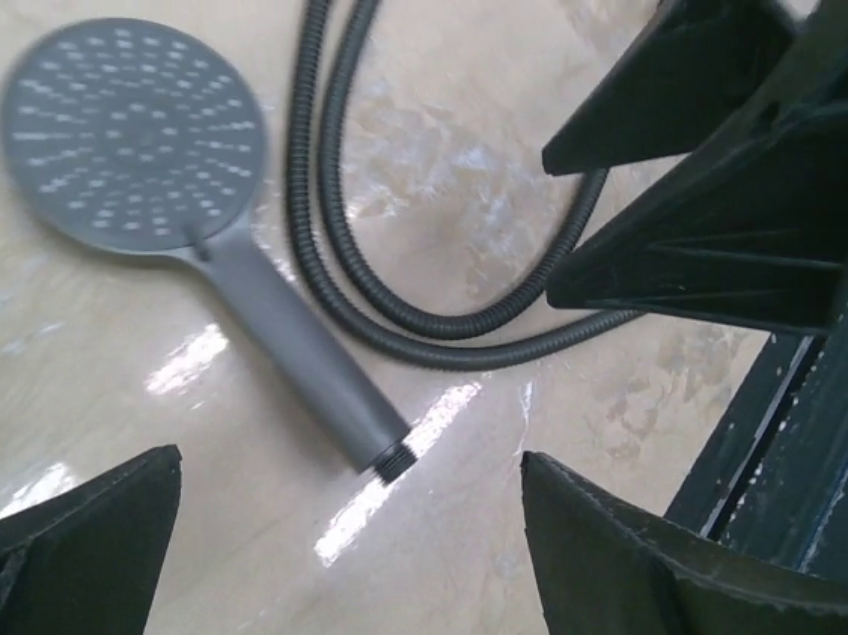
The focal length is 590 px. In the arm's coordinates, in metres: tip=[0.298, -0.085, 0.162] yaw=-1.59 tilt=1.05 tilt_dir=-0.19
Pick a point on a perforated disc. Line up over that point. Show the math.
Perforated disc: pixel (131, 128)
Where the gripper would land: (273, 467)
Gap right in the picture ≈ -0.074 m
Gap up in the picture ≈ 0.153 m
Picture right, in the arm's axes = (cos(yaw), sin(yaw)) = (cos(-1.59), sin(-1.59)) = (-0.019, -1.000)
Picture up, in the arm's axes = (-sin(yaw), cos(yaw)) = (1.000, -0.019)
Move = gap right × picture right + gap up × picture up = -0.074 × (-0.019, -1.000) + 0.153 × (1.000, -0.019) = (0.154, 0.071) m
Goal = tip + move = (0.298, -0.085) + (0.154, 0.071) = (0.452, -0.014) m
Length of the move = √(0.154² + 0.071²) = 0.170 m
Lined up to begin with (within 0.02 m)? 0.170 ≥ 0.02, so no
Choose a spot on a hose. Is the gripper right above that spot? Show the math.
Hose: pixel (408, 349)
Where the gripper would land: (273, 467)
Gap right in the picture ≈ 0.068 m
Gap up in the picture ≈ 0.061 m
Picture right, in the arm's axes = (cos(yaw), sin(yaw)) = (cos(-1.59), sin(-1.59)) = (-0.019, -1.000)
Picture up, in the arm's axes = (-sin(yaw), cos(yaw)) = (1.000, -0.019)
Move = gap right × picture right + gap up × picture up = 0.068 × (-0.019, -1.000) + 0.061 × (1.000, -0.019) = (0.060, -0.069) m
Goal = tip + move = (0.298, -0.085) + (0.060, -0.069) = (0.358, -0.154) m
Length of the move = √(0.060² + (-0.069)²) = 0.091 m
Lined up (within 0.02 m)? 0.091 ≥ 0.02, so no
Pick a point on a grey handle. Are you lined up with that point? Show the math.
Grey handle: pixel (332, 384)
Where the gripper would land: (273, 467)
Gap right in the picture ≈ 0.019 m
Gap up in the picture ≈ 0.036 m
Picture right, in the arm's axes = (cos(yaw), sin(yaw)) = (cos(-1.59), sin(-1.59)) = (-0.019, -1.000)
Picture up, in the arm's axes = (-sin(yaw), cos(yaw)) = (1.000, -0.019)
Move = gap right × picture right + gap up × picture up = 0.019 × (-0.019, -1.000) + 0.036 × (1.000, -0.019) = (0.036, -0.020) m
Goal = tip + move = (0.298, -0.085) + (0.036, -0.020) = (0.334, -0.105) m
Length of the move = √(0.036² + (-0.020)²) = 0.041 m
Lined up (within 0.02 m)? 0.041 ≥ 0.02, so no
